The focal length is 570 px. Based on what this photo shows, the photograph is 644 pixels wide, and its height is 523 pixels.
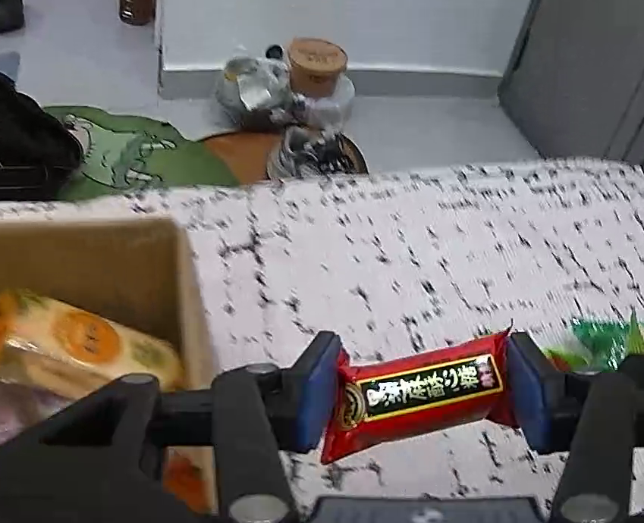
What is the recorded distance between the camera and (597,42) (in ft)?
3.58

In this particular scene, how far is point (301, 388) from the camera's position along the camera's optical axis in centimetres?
10.9

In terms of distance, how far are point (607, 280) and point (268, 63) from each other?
3.247 feet

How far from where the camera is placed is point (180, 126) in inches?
47.89

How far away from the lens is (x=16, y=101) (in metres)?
0.92

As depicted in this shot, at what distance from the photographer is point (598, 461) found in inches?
2.67

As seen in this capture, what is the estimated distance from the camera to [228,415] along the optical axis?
8.9cm

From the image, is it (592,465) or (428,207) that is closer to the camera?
(592,465)

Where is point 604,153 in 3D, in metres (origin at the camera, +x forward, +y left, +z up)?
(1.123, -0.623, 0.236)

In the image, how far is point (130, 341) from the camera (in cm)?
25.0

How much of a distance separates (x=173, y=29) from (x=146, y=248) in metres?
1.14

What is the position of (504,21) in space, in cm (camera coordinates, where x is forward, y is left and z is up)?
(133.6, -46.8, 63.4)

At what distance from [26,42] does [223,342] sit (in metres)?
1.51

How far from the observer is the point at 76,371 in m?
0.23

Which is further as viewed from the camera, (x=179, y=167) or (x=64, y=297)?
(x=179, y=167)

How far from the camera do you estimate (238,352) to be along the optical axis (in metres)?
0.30

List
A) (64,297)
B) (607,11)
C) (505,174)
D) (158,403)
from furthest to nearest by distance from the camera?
1. (607,11)
2. (505,174)
3. (64,297)
4. (158,403)

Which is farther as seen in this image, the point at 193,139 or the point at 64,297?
the point at 193,139

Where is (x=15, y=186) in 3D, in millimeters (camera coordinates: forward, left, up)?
(857, 529, 112)

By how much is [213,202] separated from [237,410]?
29.5 centimetres

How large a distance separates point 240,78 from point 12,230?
38.56 inches

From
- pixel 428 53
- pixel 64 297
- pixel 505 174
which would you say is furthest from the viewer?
pixel 428 53

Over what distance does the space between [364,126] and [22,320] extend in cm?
117.4
